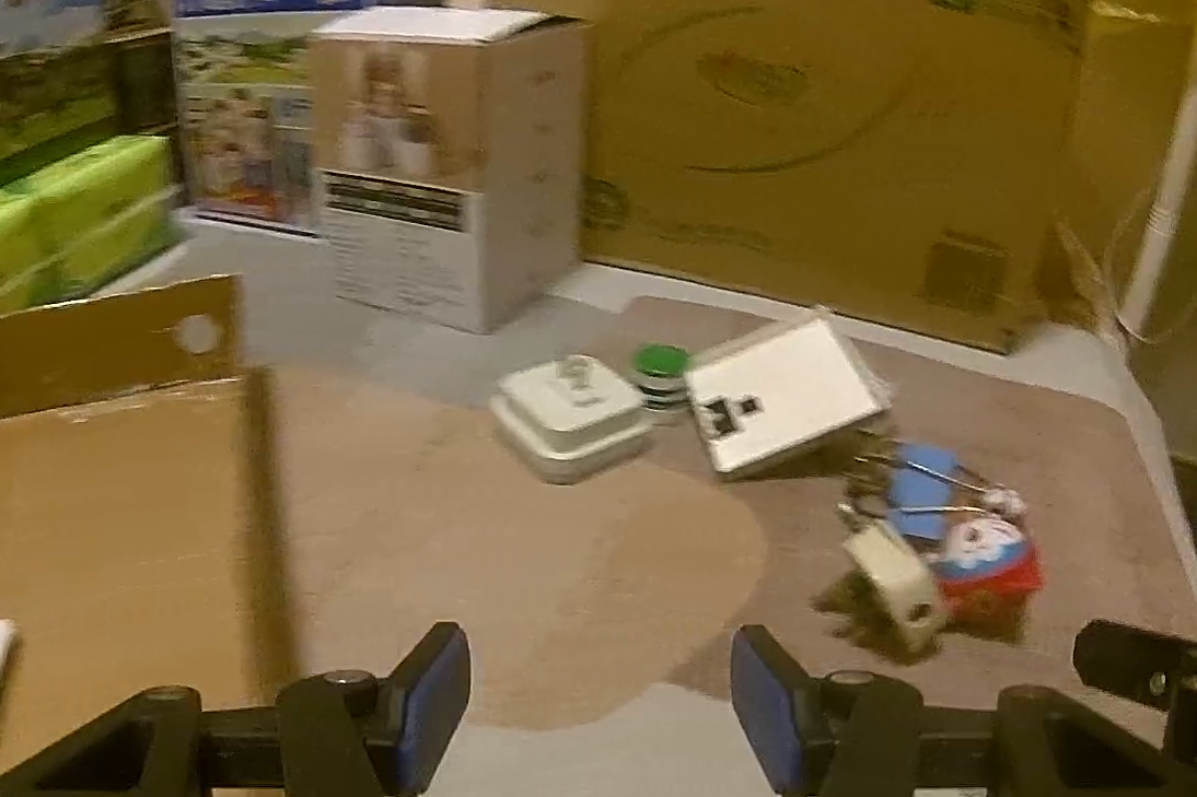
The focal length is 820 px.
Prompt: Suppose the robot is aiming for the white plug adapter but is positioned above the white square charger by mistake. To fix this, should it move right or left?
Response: Right

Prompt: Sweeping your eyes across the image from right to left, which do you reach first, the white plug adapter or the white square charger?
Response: The white plug adapter

